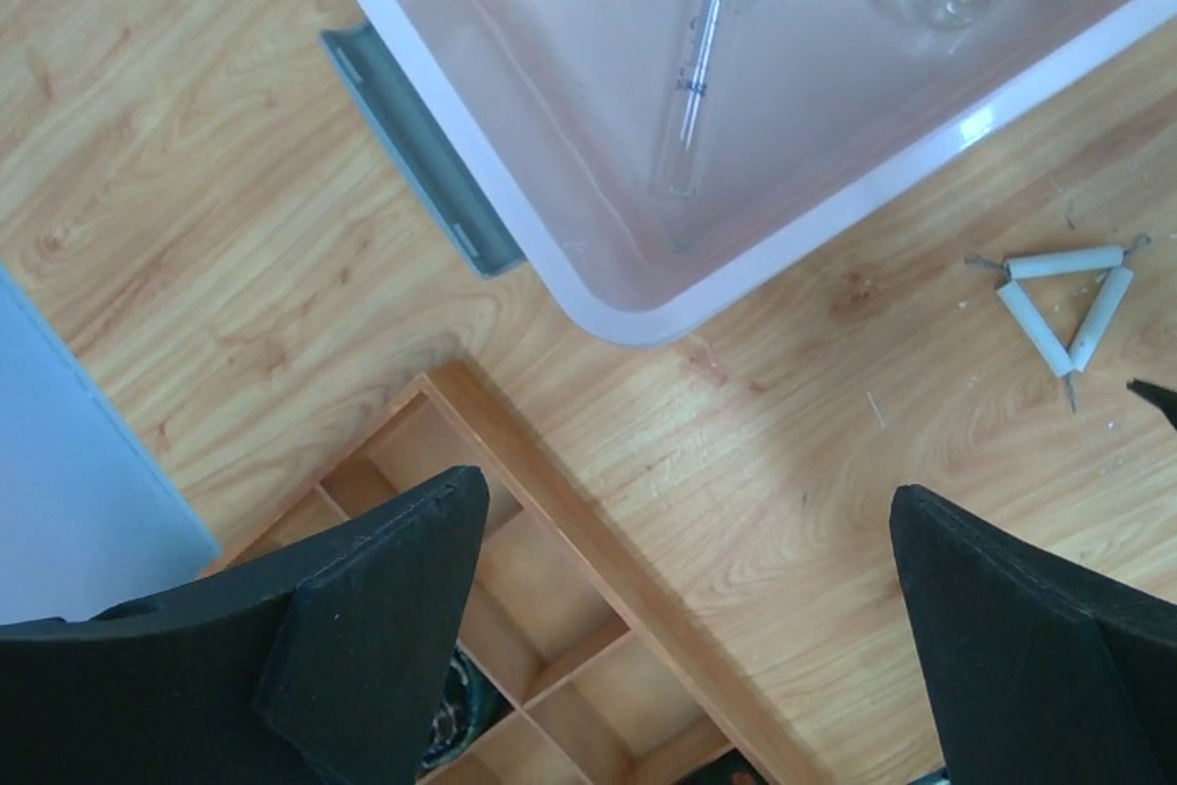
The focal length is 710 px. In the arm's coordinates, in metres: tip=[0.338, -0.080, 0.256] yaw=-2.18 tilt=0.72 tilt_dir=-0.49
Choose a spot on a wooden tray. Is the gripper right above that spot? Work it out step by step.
Wooden tray: pixel (630, 695)
Going straight down, the gripper lands at: (737, 366)
Error right in the picture ~ -0.060 m
Error up in the picture ~ -0.204 m
Picture right, in the arm's axes = (cos(yaw), sin(yaw)) = (cos(-2.18), sin(-2.18)) = (-0.572, -0.820)
Picture up, in the arm's axes = (-sin(yaw), cos(yaw)) = (0.820, -0.572)
Move = error right * picture right + error up * picture up = -0.060 * (-0.572, -0.820) + (-0.204) * (0.820, -0.572) = (-0.133, 0.166) m
Goal = tip + move = (0.338, -0.080) + (-0.133, 0.166) = (0.205, 0.086) m
Length of the move = sqrt((-0.133)**2 + 0.166**2) = 0.213 m
Lined up (within 0.02 m)? 0.213 >= 0.02, so no
